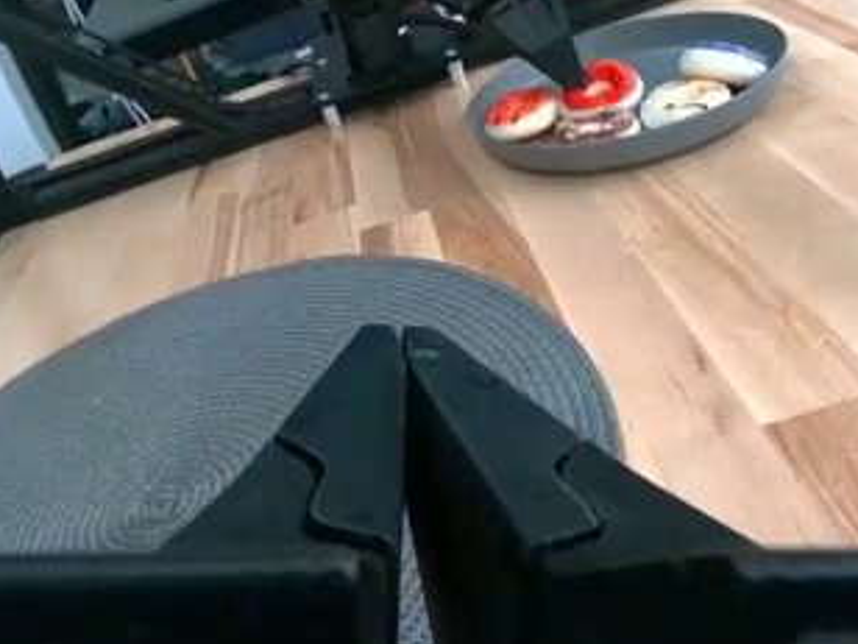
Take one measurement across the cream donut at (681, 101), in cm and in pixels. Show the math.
Physical size ≈ 5.1 cm
Edge pixels: (638, 113), (725, 84)
Size in pixels = sqrt((725 - 638)^2 + (113 - 84)^2) = 92 px
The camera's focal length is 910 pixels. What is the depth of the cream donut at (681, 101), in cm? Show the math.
Distance = focal length * physical size / size in pixels = 910 * 5.1 / 92 = 50.4 cm
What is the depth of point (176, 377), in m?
0.46
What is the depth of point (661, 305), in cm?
38.0
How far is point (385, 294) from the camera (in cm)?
46.2
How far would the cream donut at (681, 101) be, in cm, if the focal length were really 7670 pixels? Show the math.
Distance = focal length * physical size / size in pixels = 7670 * 5.1 / 92 = 425.2 cm
